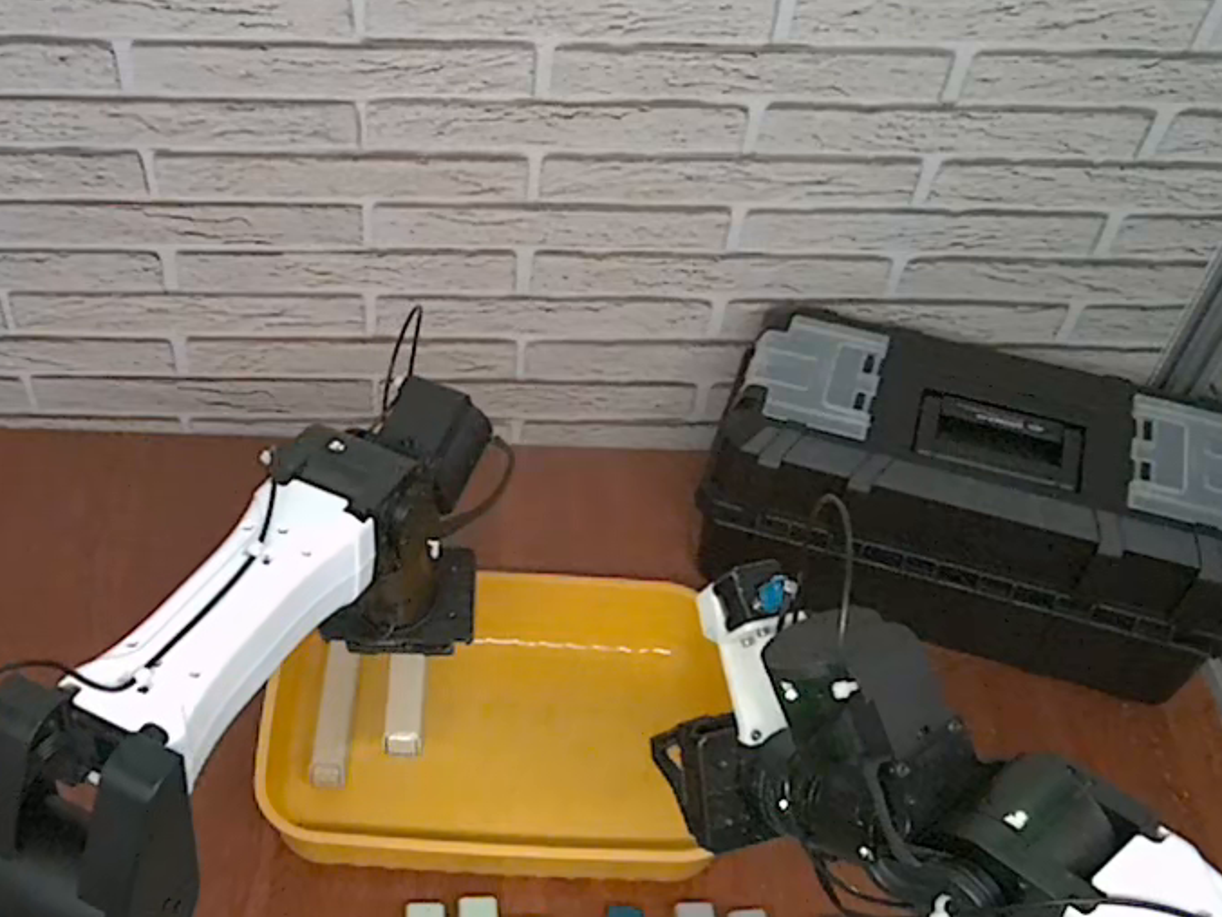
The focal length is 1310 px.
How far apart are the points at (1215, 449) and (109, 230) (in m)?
0.893
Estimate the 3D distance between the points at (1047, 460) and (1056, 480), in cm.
2.3
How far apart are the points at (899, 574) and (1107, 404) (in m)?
0.215
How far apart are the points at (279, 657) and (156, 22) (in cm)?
55.6
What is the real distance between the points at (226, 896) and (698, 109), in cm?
69.1
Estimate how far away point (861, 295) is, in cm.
114.2
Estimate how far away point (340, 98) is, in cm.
99.7
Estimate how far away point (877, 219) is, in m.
1.079
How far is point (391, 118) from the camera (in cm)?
101.0
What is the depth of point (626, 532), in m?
1.174
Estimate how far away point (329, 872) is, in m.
0.961
